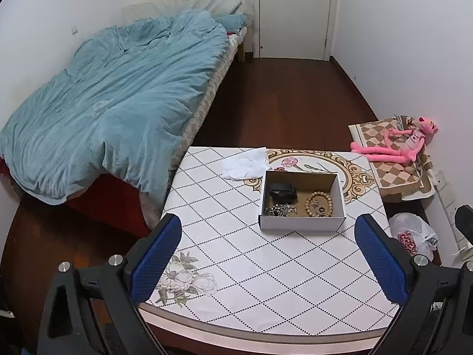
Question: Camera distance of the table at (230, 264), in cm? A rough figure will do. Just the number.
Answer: 40

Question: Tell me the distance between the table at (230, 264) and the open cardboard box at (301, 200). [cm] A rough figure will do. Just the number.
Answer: 23

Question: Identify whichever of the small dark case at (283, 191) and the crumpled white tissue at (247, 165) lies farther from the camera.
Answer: crumpled white tissue

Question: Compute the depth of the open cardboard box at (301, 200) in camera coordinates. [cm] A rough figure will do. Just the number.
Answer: 52

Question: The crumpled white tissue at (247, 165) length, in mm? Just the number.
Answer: 133

